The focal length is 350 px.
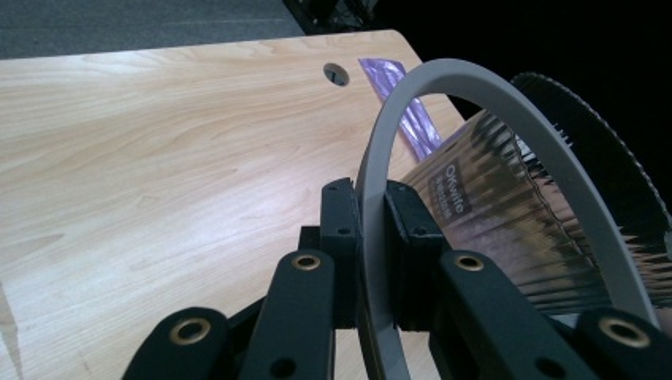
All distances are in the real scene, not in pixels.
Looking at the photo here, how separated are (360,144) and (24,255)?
403mm

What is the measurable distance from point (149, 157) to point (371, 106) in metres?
0.353

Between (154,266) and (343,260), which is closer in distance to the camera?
(343,260)

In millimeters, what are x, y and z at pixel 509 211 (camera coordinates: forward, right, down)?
(235, 119, 15)

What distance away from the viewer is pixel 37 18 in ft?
3.458

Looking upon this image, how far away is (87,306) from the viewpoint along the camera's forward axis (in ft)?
0.939

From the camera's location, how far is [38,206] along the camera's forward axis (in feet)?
0.987

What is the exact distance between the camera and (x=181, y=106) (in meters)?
0.412

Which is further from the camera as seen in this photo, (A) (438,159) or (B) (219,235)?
(B) (219,235)

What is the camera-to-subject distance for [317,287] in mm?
65

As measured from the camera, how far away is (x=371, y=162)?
102mm

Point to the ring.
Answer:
[444,111]

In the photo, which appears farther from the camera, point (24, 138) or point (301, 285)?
point (24, 138)

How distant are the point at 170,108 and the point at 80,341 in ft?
0.834

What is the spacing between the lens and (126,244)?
12.57 inches

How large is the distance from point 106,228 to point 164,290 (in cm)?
7.8

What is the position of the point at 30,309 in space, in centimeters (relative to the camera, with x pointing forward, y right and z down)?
(26.9, -24.0, 9.4)

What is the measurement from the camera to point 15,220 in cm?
28.9
